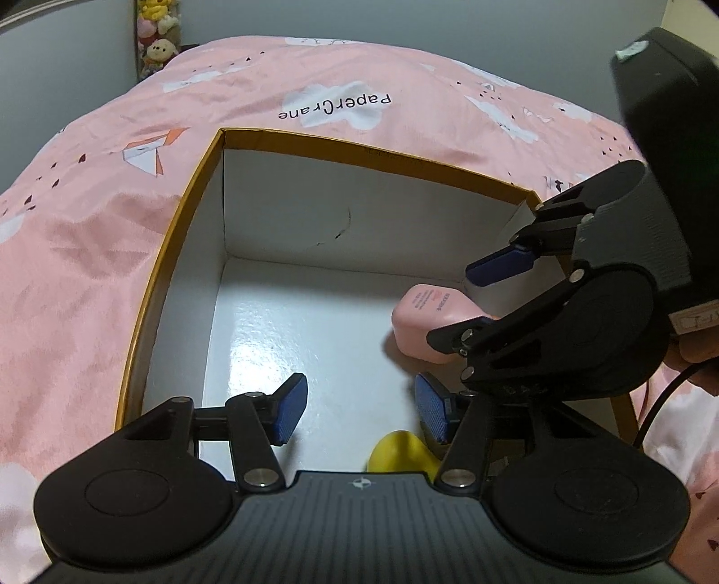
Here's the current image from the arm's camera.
### What's the length of the vector from the point at (537, 66) to the point at (228, 178), in metres? Reply in plain English.
The vector from the point at (537, 66) to the point at (228, 178) has a length of 2.2 metres.

### Camera-to-point at (537, 66) range, in metres? Reply in plain English.
The image puts the point at (537, 66) at a depth of 1.5 metres.

### Please tell me the depth of the point at (419, 25) as seen from the camera. Measure in metres. Reply in plain English.
The distance between the lens and the point at (419, 25) is 1.3 metres.

### Is the point at (228, 178) nearer the camera than the point at (543, 88), or is it the reverse? Reply in plain English.
The nearer to the camera, of the point at (228, 178) and the point at (543, 88), is the point at (228, 178).

### What distance is the point at (536, 53) from the camera at, in metres? Reply in plain English.
Relative to the camera, the point at (536, 53) sits at a depth of 1.4 metres.

